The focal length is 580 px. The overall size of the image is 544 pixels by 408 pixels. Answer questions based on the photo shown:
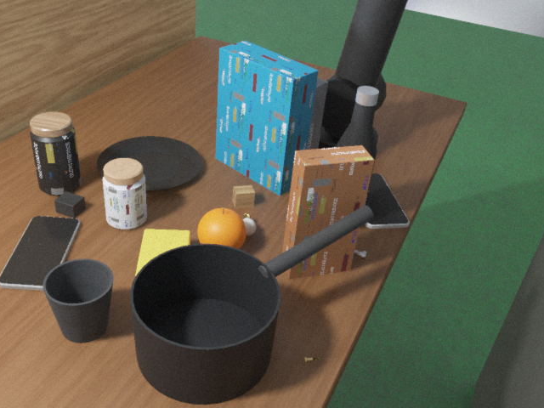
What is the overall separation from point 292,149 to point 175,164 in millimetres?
225

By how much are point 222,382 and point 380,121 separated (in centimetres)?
78.8

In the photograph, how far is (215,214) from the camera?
2.727 feet

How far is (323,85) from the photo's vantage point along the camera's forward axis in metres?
0.97

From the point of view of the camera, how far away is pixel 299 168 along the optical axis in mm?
740

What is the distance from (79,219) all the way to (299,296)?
14.34 inches

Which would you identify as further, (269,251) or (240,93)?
(240,93)

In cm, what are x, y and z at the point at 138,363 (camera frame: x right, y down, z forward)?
(-15.5, 18.5, 67.4)

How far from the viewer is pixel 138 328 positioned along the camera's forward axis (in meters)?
0.62

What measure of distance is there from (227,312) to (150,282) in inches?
4.54

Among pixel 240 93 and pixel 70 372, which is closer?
pixel 70 372

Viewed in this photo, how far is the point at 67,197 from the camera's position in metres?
0.90

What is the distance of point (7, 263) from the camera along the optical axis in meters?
0.79

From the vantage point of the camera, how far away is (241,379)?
64.4 cm

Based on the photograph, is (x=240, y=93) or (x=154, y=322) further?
(x=240, y=93)

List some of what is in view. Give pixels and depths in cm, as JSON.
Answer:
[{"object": "block", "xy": [243, 196], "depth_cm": 94.8}, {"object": "cup", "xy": [79, 289], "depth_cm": 72.7}, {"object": "phone", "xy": [38, 252], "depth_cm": 81.6}, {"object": "box", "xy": [263, 113], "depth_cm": 94.8}]

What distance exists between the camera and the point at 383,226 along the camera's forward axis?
94.4cm

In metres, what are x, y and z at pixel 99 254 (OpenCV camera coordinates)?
(-0.250, 0.073, 0.835)
